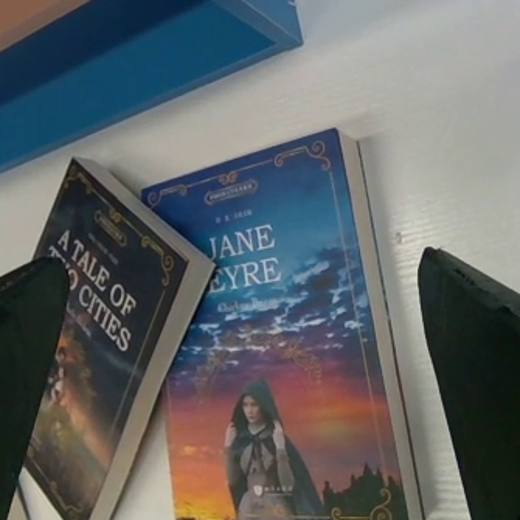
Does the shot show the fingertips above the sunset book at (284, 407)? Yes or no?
Yes.
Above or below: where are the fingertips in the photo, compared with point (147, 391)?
Above.
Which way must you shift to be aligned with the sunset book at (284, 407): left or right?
Right.
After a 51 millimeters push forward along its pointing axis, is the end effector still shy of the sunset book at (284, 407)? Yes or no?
No.
